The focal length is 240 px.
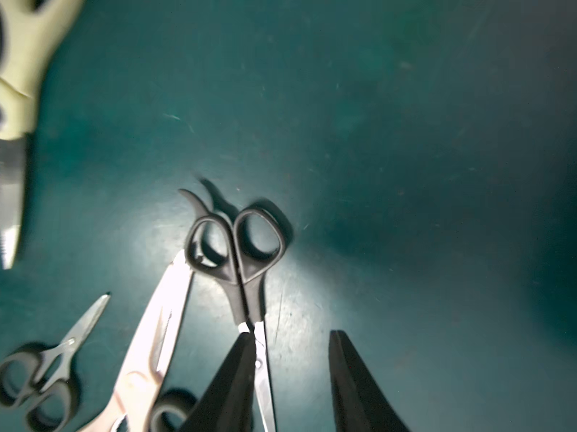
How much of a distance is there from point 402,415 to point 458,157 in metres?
0.14

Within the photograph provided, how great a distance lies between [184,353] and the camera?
0.496 ft

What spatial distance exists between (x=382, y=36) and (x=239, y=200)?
0.10 m

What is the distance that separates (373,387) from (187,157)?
126 mm

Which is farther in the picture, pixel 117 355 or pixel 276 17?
pixel 117 355

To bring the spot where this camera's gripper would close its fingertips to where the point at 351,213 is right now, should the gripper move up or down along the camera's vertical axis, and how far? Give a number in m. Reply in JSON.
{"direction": "up", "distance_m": 0.051}

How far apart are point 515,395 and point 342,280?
0.354 feet

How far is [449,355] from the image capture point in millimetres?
135

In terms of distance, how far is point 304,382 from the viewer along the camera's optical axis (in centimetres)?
14.6

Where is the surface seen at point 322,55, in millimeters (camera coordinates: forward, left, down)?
(118, -16, -73)

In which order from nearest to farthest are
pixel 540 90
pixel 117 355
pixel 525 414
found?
pixel 540 90 < pixel 525 414 < pixel 117 355

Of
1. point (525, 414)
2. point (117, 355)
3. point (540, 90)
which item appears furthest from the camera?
point (117, 355)

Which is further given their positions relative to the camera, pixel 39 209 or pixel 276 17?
pixel 39 209

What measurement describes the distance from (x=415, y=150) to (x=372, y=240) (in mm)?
47

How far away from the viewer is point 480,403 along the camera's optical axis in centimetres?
13.7

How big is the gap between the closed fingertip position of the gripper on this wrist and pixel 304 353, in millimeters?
54

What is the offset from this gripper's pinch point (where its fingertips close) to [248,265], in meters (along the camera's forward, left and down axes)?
(0.040, 0.023, -0.024)

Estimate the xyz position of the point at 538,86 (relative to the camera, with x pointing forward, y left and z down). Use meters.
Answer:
(0.112, -0.111, -0.054)

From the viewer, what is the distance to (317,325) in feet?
0.46

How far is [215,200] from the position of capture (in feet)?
0.44

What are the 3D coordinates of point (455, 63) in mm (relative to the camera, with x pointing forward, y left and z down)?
(114, -76, -65)

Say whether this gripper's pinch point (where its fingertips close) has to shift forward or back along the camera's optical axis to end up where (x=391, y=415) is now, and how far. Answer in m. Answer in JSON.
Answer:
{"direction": "back", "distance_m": 0.035}

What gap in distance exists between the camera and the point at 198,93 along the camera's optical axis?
126mm

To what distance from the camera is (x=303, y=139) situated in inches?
4.92

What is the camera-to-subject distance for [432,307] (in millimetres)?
131

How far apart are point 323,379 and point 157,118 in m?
0.17

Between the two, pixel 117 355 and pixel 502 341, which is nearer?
pixel 502 341
